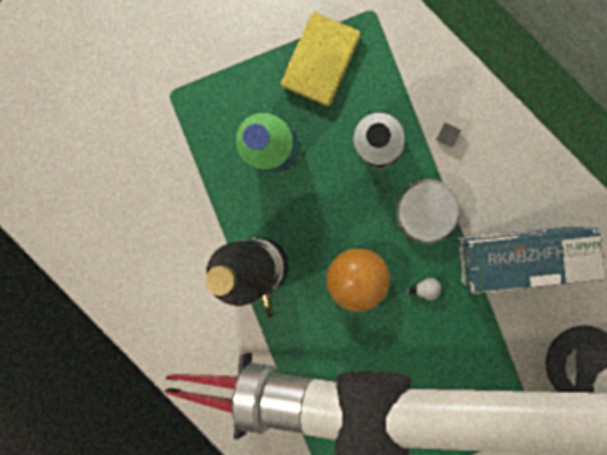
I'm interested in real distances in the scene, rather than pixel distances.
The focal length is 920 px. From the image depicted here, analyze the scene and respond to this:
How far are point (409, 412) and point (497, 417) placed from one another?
0.296 ft

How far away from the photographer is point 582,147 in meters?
2.039

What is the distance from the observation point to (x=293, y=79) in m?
1.227

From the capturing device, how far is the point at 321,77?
4.012 feet

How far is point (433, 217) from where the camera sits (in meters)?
1.210

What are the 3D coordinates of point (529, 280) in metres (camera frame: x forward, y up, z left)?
(1.051, -0.061, -0.261)

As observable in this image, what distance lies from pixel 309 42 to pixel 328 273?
12.04 inches

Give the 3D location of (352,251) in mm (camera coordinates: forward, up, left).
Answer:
(1204, -31, -64)

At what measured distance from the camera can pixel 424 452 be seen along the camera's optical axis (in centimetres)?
125.0

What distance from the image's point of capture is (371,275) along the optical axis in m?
1.182

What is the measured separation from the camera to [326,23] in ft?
4.007

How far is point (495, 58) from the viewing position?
205.6 cm

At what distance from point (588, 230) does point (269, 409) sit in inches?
16.32
